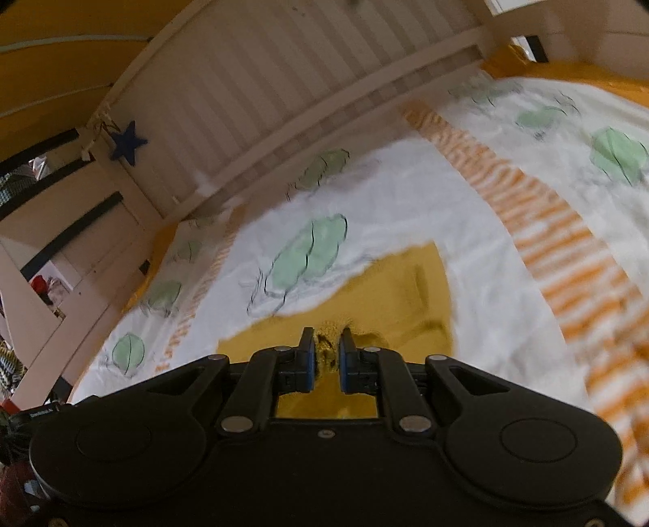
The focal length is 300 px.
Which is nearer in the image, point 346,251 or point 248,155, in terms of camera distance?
point 346,251

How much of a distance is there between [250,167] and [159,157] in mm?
532

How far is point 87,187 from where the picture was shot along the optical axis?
1.114 meters

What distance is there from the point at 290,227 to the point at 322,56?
801 millimetres

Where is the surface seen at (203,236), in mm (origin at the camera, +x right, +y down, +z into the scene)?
(-549, -126, 1254)

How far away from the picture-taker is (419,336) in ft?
1.034

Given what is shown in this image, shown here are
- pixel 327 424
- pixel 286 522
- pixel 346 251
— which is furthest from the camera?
pixel 346 251

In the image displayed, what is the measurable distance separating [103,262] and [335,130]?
3.999 feet

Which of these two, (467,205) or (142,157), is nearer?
(467,205)

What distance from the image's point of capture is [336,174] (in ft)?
3.278

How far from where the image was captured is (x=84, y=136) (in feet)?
3.563

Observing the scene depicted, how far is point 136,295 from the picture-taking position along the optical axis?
3.607 ft

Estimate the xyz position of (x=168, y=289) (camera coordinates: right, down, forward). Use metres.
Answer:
(-0.594, 0.090, 1.016)

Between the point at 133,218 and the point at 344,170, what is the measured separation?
45.70 inches

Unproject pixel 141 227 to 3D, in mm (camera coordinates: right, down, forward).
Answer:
(-991, -200, 1384)

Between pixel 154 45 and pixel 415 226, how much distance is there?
143.4 centimetres

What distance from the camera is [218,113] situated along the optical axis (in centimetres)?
122.8

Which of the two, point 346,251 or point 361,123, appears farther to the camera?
point 361,123

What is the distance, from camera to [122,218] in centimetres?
129.5

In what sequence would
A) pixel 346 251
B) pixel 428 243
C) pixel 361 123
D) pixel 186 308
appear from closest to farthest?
pixel 428 243
pixel 346 251
pixel 186 308
pixel 361 123

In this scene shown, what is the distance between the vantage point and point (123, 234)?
127.2 centimetres

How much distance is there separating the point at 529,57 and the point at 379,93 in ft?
2.192

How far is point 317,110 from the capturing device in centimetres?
117.8
